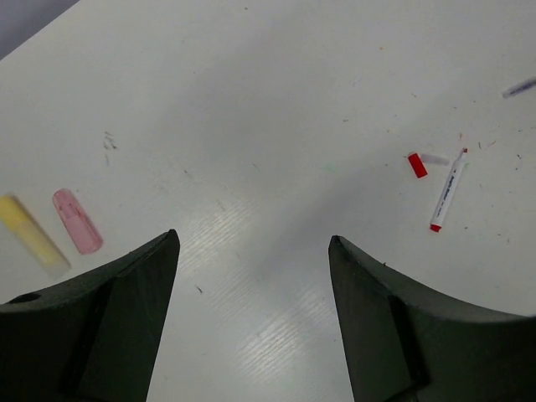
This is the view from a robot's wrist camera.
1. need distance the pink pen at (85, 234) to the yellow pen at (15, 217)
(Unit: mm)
83
